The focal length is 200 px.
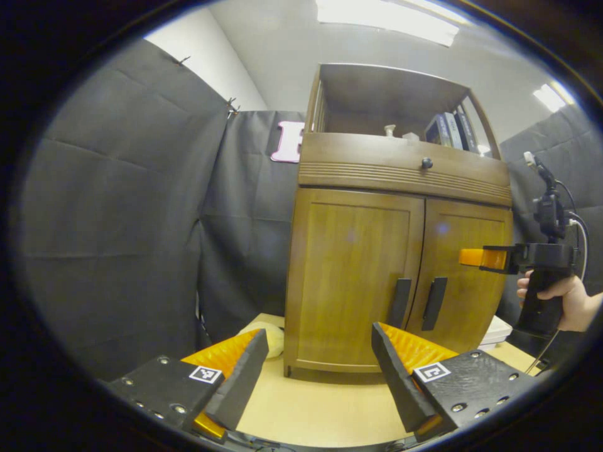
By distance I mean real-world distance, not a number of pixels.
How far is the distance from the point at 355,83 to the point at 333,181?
1.923 feet

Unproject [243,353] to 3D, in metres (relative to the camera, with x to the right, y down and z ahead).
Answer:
(-0.042, 0.098, 0.106)

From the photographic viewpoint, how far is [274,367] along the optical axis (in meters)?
0.479

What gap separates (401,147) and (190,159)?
958 mm

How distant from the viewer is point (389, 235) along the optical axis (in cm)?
39.3

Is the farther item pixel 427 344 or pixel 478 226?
pixel 478 226

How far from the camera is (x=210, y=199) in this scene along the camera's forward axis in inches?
39.79

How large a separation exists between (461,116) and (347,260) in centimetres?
71.7

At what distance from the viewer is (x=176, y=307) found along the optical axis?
0.733 m

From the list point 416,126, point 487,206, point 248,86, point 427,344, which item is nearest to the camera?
point 427,344

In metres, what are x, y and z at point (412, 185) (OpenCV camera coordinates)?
(0.241, -0.103, 0.384)

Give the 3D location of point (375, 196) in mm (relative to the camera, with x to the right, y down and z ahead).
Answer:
(158, -73, 404)

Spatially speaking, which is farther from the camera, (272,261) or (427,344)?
(272,261)

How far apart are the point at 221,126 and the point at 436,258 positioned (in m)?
1.338

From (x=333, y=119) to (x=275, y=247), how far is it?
0.744 m

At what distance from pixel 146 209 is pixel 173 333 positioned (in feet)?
2.113

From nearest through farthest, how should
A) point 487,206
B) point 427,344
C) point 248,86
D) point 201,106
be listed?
point 427,344 < point 487,206 < point 201,106 < point 248,86

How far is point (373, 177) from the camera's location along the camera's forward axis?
0.407 metres

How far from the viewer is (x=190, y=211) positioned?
2.910 feet

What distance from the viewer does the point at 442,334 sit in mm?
337

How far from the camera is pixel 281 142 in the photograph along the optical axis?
106.2 centimetres

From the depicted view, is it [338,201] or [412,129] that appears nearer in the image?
[338,201]

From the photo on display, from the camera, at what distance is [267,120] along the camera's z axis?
1.091 metres
